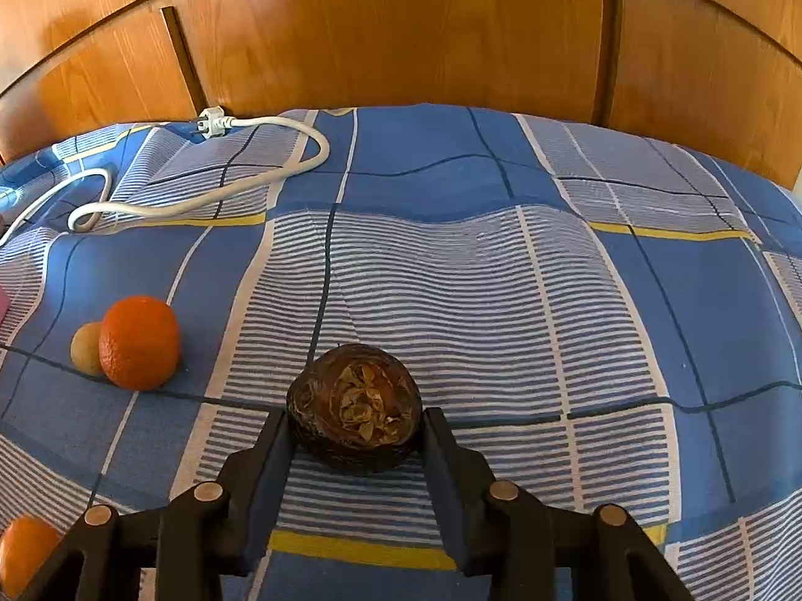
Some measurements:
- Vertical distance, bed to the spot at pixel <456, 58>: 1.5 inches.
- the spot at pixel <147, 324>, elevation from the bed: 1.0 inches.
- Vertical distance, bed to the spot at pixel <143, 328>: 1.0 inches.
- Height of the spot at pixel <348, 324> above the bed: 0.0 inches.
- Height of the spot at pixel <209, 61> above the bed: 2.4 inches.
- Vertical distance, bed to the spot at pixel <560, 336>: 0.0 inches.
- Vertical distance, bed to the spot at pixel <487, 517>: 1.3 inches.
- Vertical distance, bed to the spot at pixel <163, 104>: 1.2 inches.
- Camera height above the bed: 4.6 inches.
